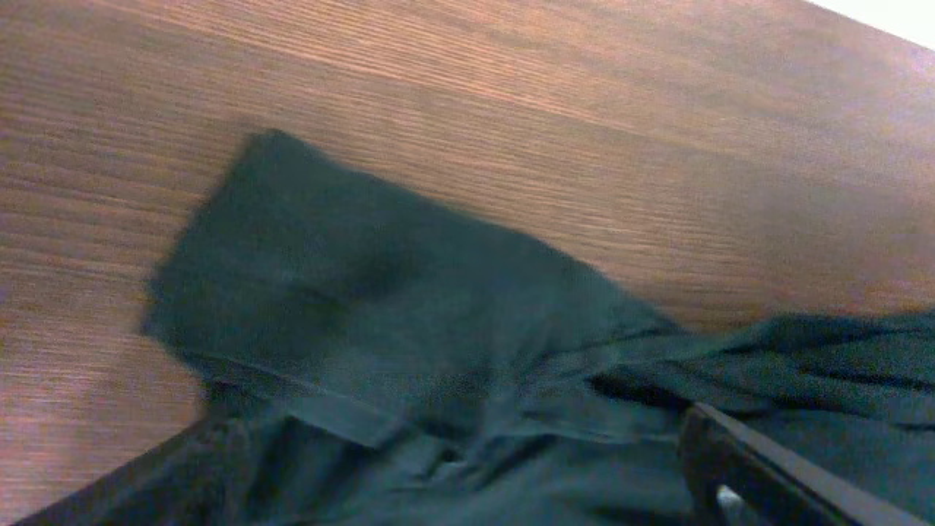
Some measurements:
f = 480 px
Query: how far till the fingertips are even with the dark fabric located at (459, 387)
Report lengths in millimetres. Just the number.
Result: 72
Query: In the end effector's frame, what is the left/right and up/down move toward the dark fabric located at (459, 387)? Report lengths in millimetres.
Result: 3 left; 51 down
